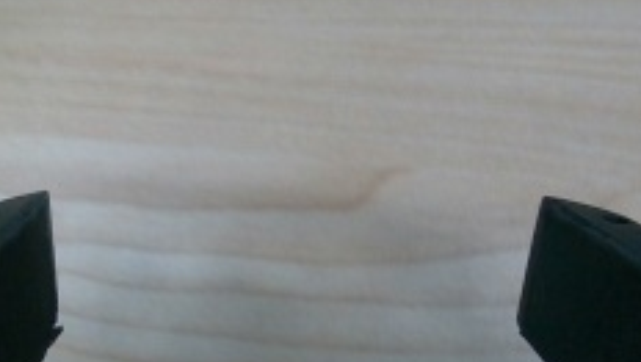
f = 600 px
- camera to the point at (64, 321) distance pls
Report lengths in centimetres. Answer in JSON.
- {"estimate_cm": 12.9}
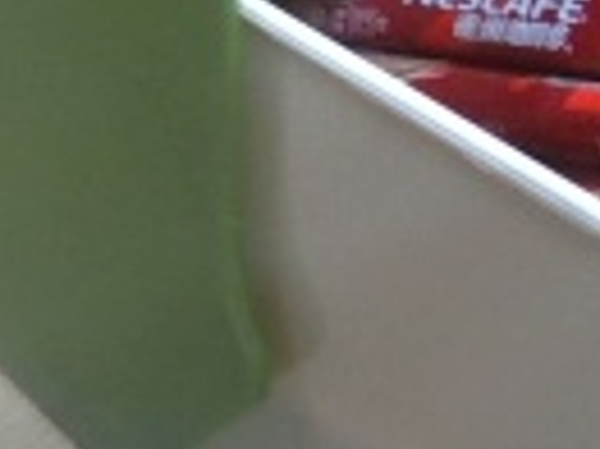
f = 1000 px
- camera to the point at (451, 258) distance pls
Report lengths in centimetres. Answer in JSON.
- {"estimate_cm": 9.1}
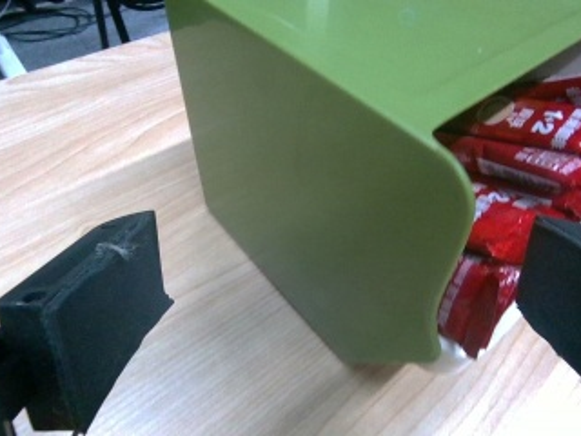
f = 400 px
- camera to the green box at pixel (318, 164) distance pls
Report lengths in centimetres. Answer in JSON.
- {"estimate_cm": 11.6}
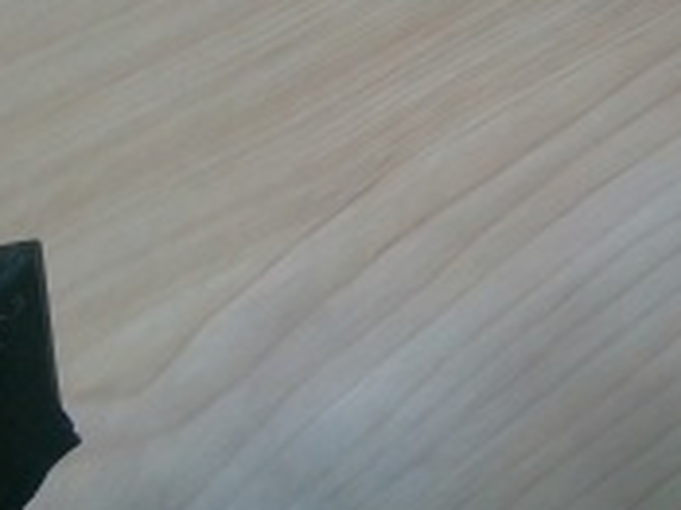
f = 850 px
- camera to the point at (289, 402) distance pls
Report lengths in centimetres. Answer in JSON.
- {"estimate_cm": 14.8}
